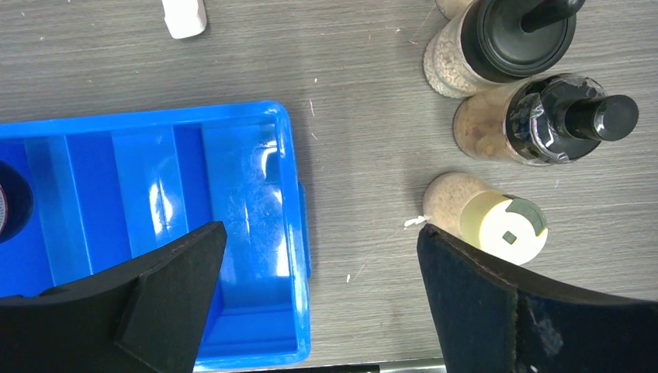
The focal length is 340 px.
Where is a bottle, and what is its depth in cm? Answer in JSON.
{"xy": [538, 122], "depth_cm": 20.9}
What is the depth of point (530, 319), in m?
0.068
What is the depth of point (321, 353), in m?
0.350
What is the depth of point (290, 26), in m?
0.304
